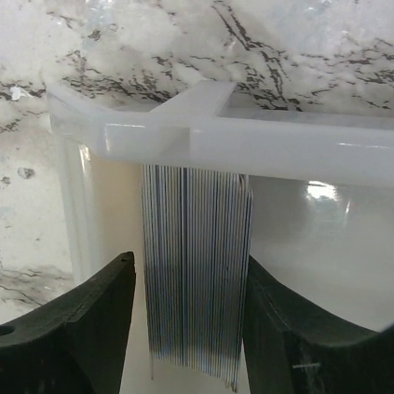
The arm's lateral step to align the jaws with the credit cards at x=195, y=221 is 0.5 centimeters right.
